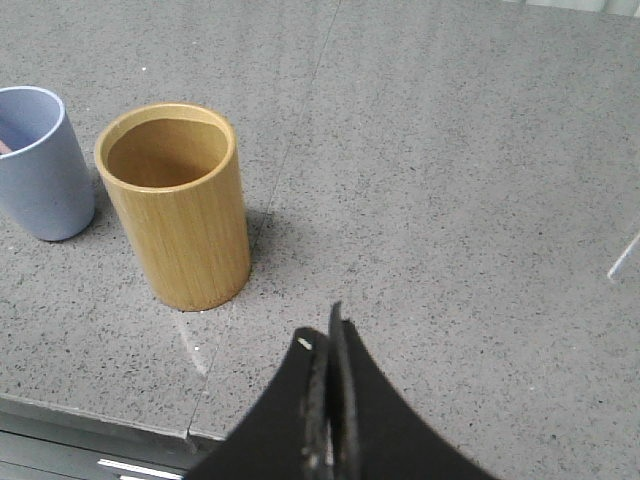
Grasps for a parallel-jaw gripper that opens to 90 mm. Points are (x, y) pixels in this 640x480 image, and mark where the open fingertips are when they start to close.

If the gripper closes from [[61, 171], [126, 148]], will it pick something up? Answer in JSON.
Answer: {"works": false, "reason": "finger_hits_object"}

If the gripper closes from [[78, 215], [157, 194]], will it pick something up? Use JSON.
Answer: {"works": true}

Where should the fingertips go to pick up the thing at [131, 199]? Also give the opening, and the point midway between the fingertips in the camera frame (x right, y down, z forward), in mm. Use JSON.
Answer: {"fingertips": [[104, 203], [242, 159]], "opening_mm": 90, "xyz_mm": [-90, -31, 317]}

